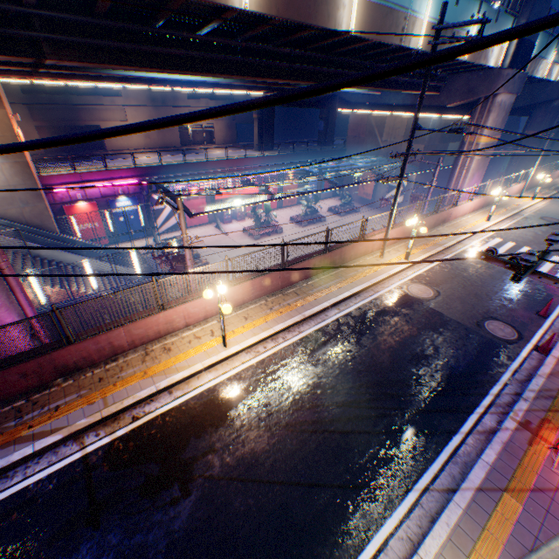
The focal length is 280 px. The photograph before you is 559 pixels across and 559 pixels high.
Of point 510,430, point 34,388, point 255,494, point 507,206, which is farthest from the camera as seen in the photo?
point 507,206

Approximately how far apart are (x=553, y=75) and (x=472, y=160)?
13.9 metres

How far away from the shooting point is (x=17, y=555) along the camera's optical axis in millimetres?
5102

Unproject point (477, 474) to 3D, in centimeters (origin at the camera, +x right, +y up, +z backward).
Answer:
(444, -438, -627)

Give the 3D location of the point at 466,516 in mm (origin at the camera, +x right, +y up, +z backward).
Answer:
(3768, -4769, -5621)

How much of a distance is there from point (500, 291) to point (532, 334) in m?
3.02

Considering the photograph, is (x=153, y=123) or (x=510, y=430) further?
(x=510, y=430)

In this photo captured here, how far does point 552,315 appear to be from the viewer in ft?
38.0

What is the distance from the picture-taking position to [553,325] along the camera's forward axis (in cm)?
1105

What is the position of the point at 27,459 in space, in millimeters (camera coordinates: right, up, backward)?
(-5769, -4129, -6398)

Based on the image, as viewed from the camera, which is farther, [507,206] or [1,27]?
[507,206]

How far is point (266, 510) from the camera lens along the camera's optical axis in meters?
5.78

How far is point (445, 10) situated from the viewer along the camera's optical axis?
9758 millimetres

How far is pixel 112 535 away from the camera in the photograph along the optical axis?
537 cm

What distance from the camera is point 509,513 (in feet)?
18.7

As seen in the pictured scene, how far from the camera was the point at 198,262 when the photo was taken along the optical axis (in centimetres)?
2373

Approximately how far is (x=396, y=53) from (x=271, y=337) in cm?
1652

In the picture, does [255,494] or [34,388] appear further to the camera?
[34,388]

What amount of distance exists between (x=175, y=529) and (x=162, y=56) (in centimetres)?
1471

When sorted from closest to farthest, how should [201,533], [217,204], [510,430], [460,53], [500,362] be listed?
1. [460,53]
2. [201,533]
3. [510,430]
4. [500,362]
5. [217,204]

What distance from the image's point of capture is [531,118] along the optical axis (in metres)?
28.6

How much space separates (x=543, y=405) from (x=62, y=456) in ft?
41.0

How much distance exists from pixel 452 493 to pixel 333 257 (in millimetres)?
9412
